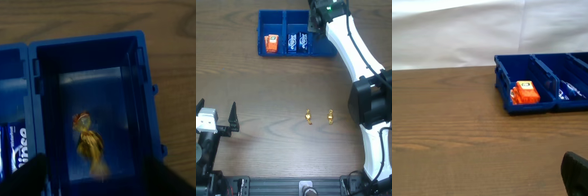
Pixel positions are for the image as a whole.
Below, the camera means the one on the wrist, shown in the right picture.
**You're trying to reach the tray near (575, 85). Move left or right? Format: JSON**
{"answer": "right"}

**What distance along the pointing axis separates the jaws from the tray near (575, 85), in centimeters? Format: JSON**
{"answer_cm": 34.6}

